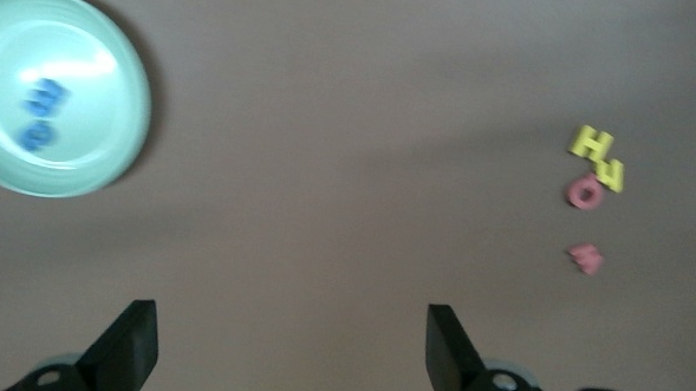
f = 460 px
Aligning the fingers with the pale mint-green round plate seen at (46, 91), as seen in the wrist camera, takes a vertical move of 97 millimetres up.
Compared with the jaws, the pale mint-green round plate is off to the left.
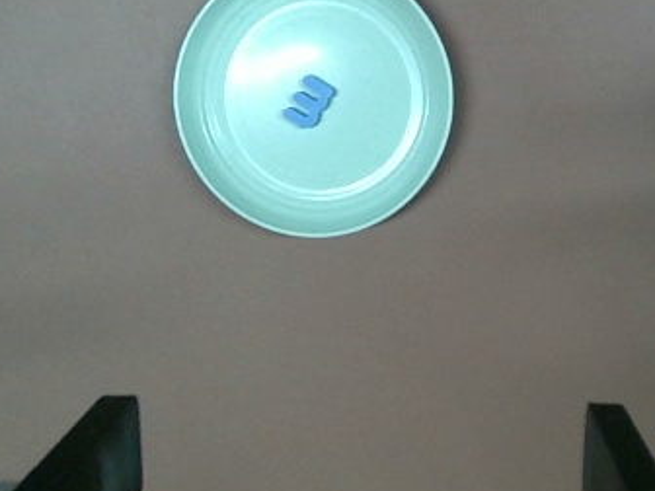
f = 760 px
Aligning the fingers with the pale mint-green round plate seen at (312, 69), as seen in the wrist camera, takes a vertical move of 90 millimetres up.
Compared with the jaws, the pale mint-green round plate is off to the left.
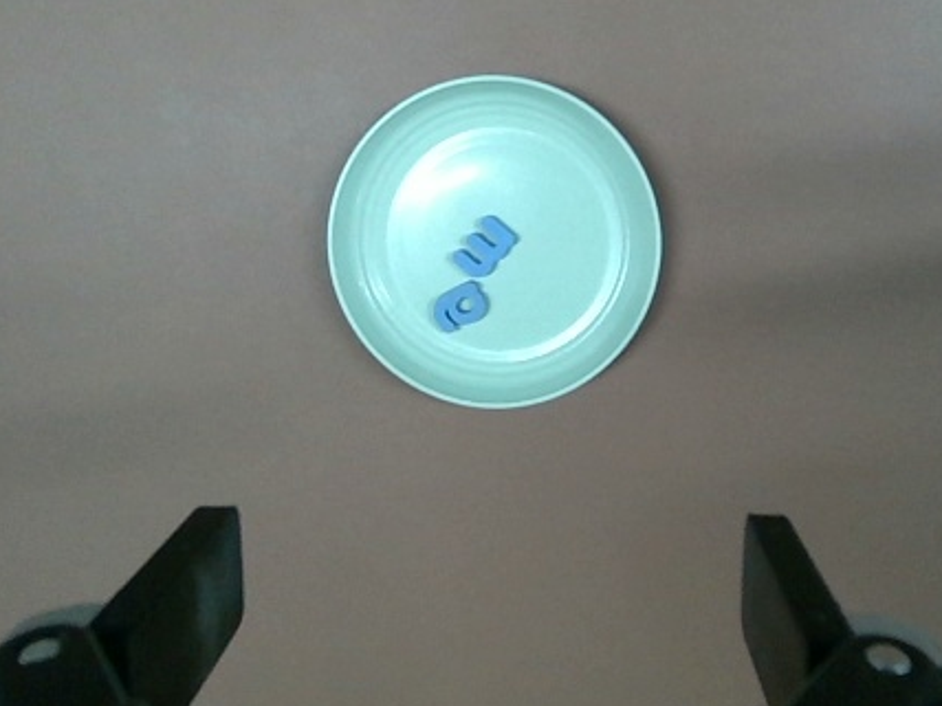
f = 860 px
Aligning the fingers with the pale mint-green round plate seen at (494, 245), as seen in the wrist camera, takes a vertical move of 23 millimetres up.
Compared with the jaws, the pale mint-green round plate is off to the left.
